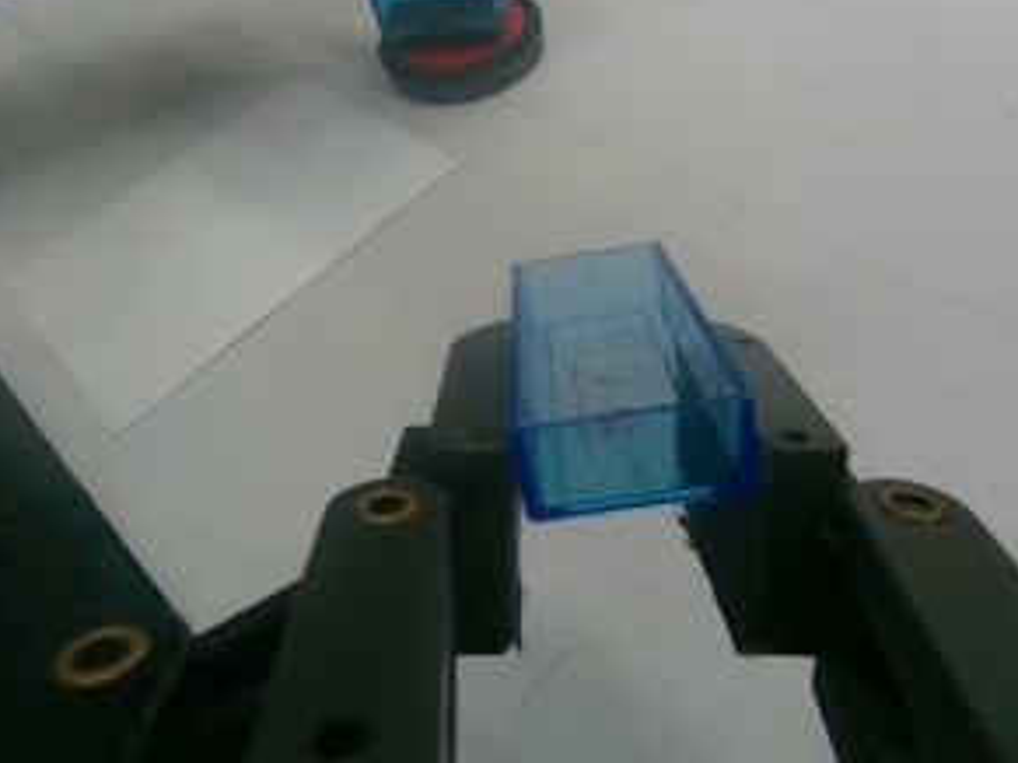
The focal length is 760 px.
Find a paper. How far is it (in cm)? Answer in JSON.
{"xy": [197, 253], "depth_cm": 27.7}
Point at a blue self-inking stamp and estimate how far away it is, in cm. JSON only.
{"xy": [460, 19], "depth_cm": 29.4}
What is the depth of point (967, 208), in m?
0.229
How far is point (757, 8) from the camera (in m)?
0.305
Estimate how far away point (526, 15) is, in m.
0.308
